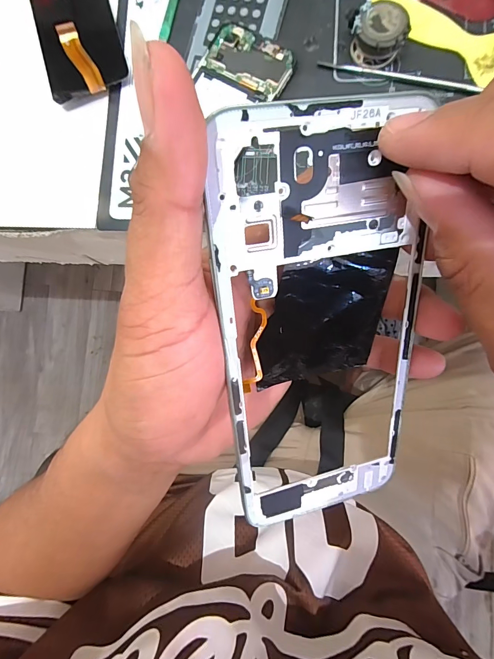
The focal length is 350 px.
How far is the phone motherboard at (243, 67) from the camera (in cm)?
28.5
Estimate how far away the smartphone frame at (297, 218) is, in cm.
13.7
